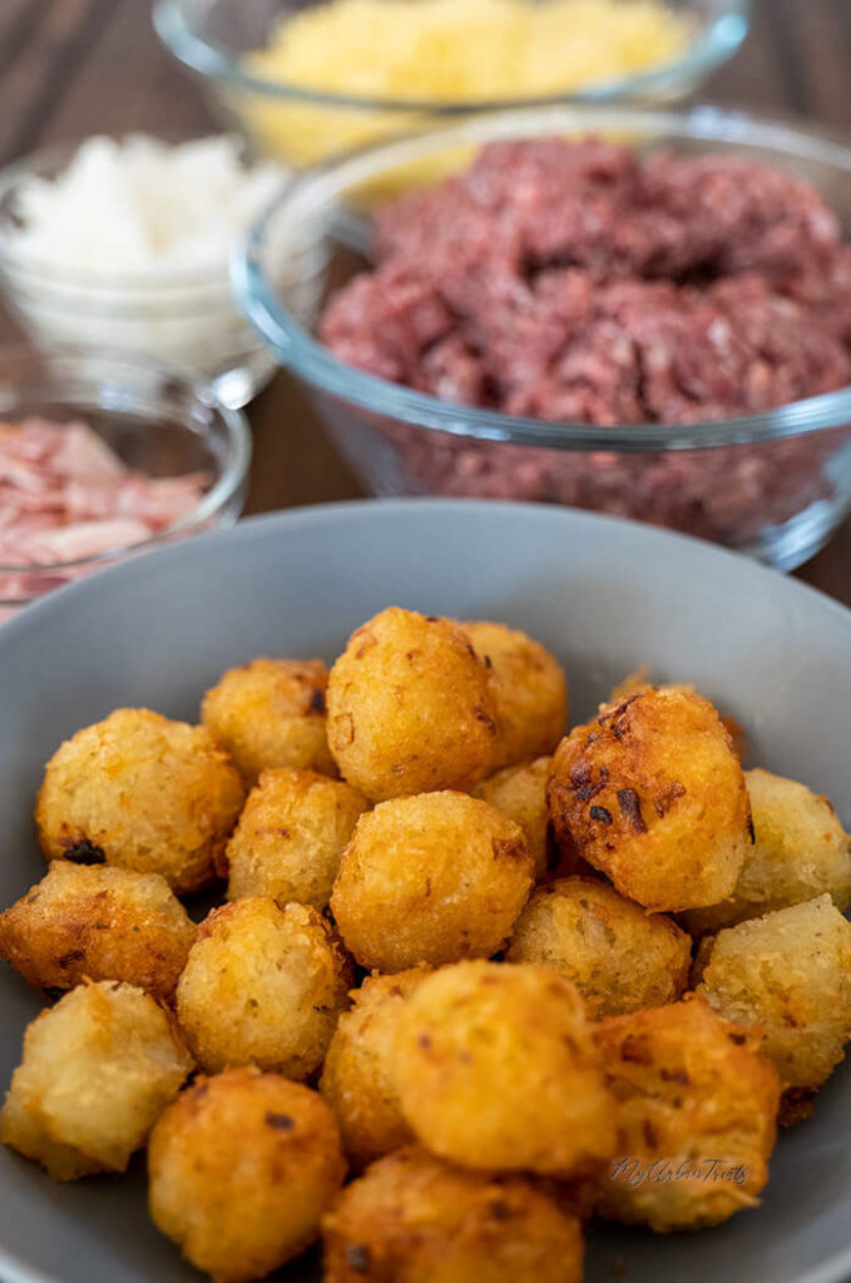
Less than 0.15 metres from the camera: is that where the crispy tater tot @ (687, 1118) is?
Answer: no
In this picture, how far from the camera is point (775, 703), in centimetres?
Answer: The depth is 32.4 centimetres.
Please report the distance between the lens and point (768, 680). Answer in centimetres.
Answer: Estimated at 32.6 centimetres.
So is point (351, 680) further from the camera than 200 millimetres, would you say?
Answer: yes
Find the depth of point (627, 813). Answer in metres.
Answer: Approximately 0.283 metres.
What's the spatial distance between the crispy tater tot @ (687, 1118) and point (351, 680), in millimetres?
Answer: Close to 90 millimetres.
